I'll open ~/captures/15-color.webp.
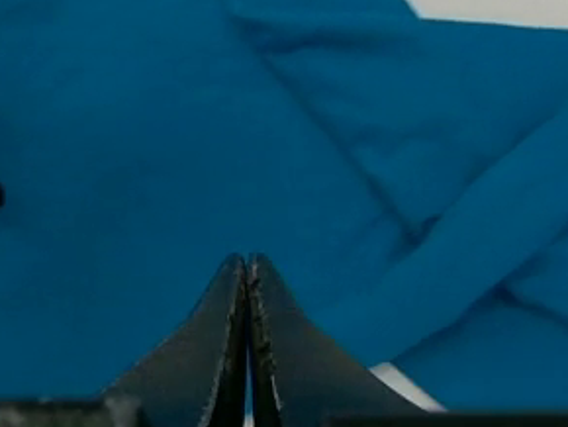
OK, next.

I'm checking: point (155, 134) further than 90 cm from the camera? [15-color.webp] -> No
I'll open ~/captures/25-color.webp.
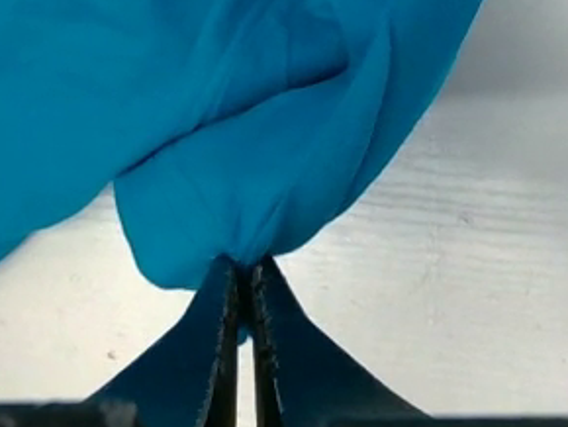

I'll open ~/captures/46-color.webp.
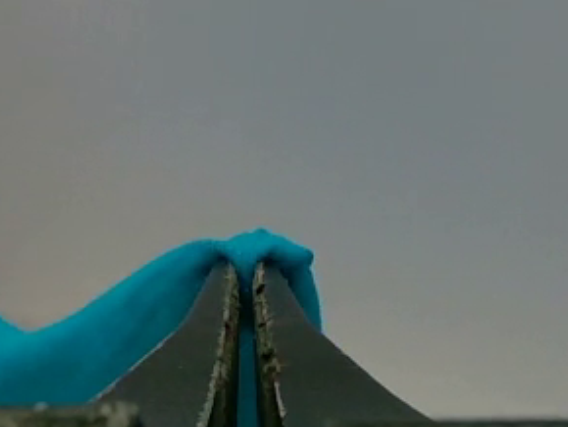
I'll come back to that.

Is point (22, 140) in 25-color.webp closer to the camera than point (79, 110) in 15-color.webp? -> Yes
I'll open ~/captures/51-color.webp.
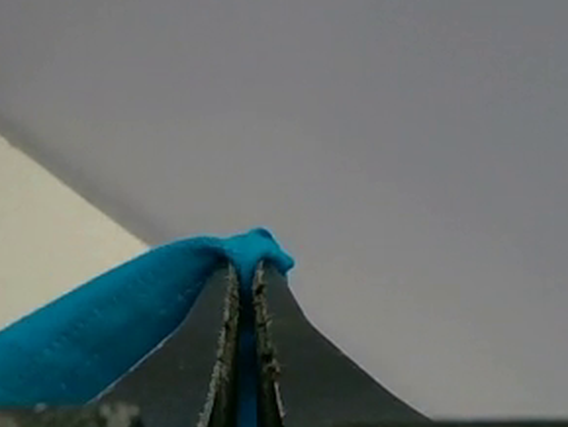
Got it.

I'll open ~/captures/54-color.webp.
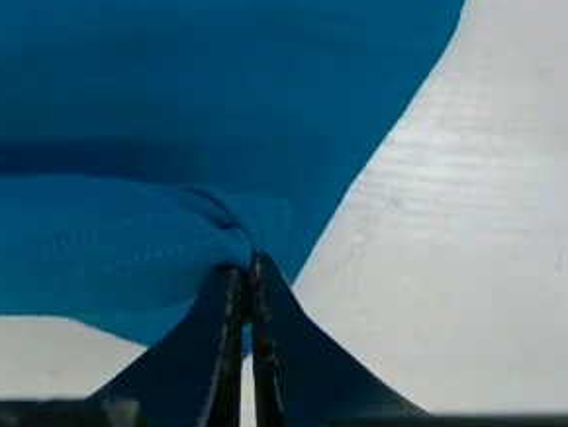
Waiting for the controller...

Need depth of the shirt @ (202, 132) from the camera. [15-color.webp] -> 52.6 cm
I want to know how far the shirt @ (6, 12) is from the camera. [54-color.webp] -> 22.6 cm
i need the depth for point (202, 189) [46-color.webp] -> 92.3 cm
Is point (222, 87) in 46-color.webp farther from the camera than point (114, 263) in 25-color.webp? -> Yes
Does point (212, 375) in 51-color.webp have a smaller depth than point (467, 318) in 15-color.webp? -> Yes
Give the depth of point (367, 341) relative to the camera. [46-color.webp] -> 92.2 cm
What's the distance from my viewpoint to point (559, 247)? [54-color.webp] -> 27.3 cm
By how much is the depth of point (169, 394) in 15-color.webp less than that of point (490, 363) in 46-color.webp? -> 78.3 cm
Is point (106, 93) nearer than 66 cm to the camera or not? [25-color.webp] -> Yes
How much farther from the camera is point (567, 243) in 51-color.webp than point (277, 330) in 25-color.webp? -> 59.1 cm
